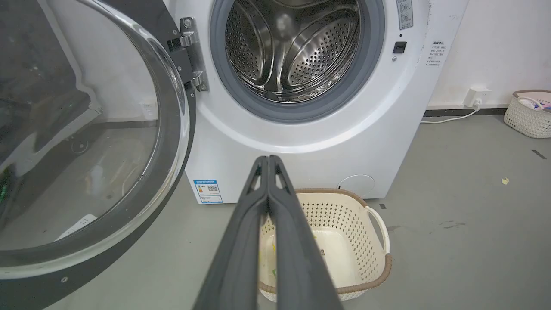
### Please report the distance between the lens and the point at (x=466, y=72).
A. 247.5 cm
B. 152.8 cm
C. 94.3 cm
C.

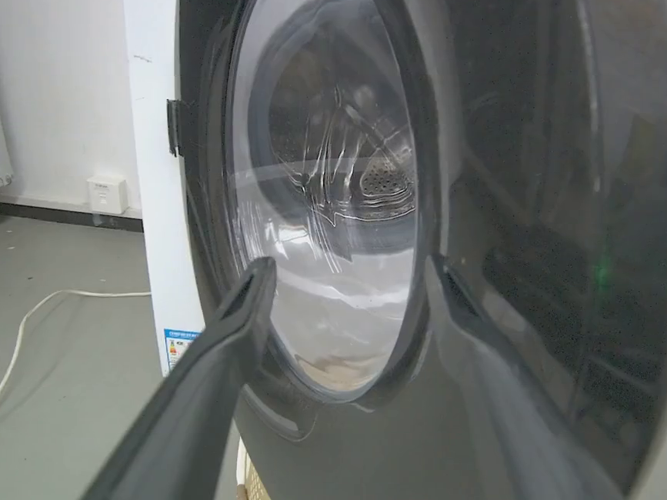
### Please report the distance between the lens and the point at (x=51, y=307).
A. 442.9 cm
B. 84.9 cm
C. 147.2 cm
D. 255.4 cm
B.

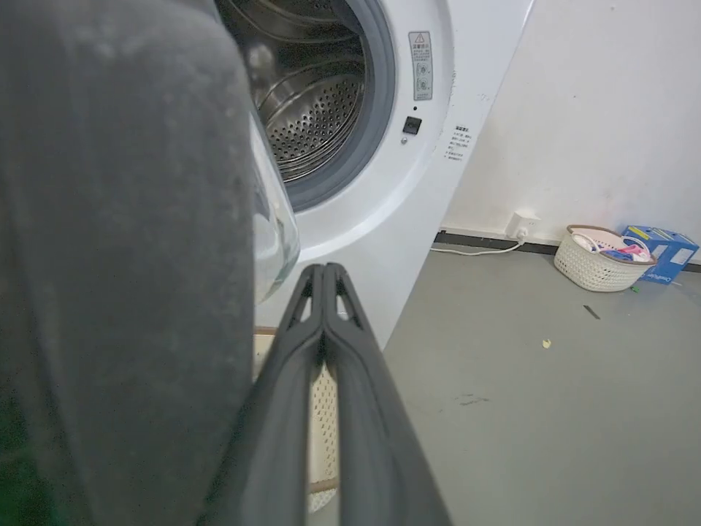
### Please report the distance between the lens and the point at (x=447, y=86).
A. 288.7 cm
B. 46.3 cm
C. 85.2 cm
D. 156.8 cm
B.

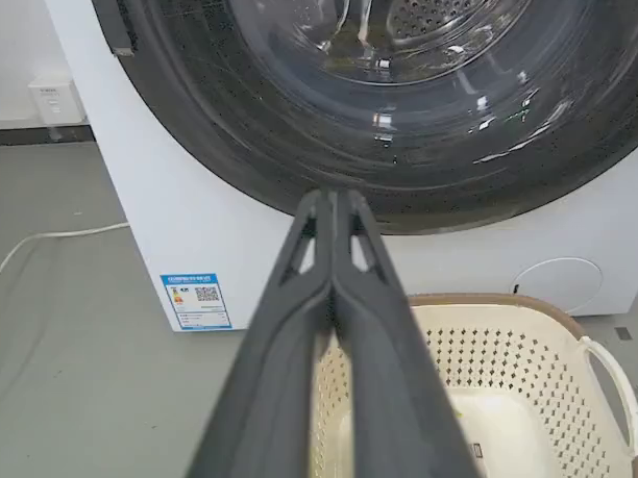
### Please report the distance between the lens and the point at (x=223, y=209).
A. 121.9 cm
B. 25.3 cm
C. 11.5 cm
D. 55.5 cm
D.

